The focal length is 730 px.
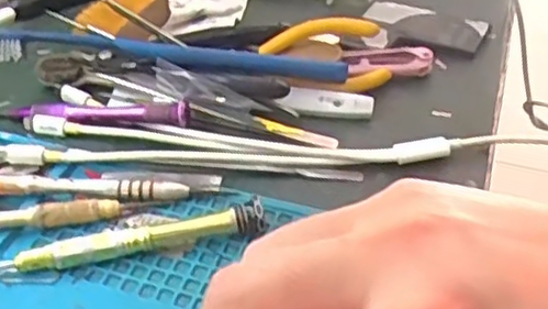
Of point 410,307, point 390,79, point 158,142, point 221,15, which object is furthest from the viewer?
point 221,15

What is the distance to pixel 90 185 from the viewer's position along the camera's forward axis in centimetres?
33.4

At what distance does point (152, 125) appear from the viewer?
1.221ft

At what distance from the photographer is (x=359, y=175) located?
35.1cm

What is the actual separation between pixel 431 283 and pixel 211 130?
0.213m

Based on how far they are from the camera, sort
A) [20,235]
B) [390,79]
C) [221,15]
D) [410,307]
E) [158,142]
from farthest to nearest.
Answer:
[221,15]
[390,79]
[158,142]
[20,235]
[410,307]

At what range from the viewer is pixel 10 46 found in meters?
0.365

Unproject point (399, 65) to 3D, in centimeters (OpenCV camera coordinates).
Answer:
(7.1, -5.1, 41.4)

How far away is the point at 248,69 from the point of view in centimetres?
38.6

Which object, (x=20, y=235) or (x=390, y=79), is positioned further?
(x=390, y=79)

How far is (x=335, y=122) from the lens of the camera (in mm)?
382

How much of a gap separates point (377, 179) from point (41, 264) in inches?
6.17

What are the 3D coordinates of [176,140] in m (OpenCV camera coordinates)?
(-0.049, -0.007, 0.368)

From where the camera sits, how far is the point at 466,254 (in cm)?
18.6

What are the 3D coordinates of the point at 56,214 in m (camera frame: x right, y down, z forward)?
(-0.095, 0.026, 0.320)

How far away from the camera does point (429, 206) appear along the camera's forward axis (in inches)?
7.89

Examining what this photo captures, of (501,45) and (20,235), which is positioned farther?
(501,45)

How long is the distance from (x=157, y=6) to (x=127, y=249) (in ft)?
0.692

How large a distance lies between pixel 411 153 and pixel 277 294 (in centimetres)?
17.7

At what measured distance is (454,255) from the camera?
0.605 feet

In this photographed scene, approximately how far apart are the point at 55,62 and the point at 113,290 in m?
0.157

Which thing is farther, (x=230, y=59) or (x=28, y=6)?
(x=28, y=6)

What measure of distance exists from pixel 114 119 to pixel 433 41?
0.194 m
